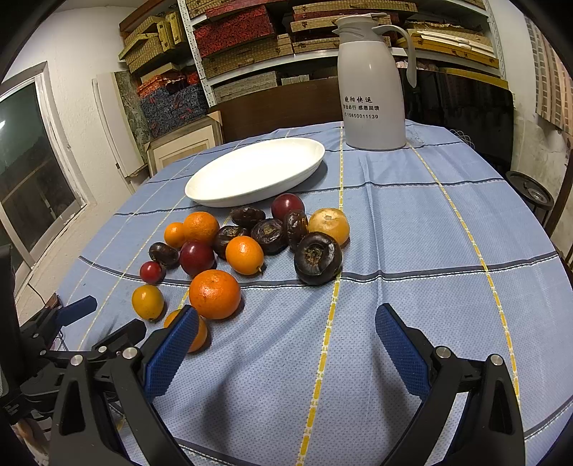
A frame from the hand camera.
In the comparison between the dark wrinkled fruit seen at column 319, row 253 and the small orange fruit seen at column 200, row 225, the closer to the camera is the dark wrinkled fruit.
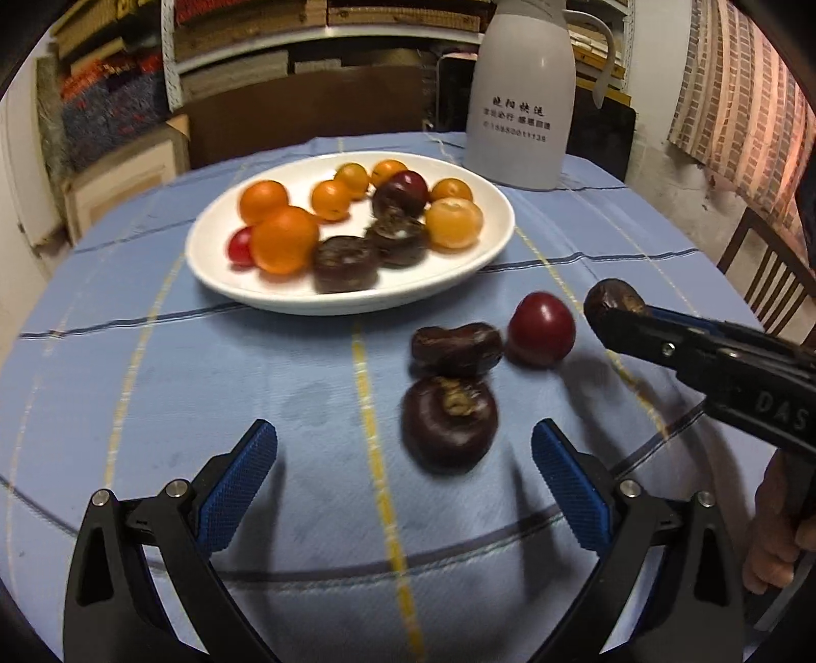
In the comparison between the tall white thermos jug and the white plate, the closer to the camera is the white plate.
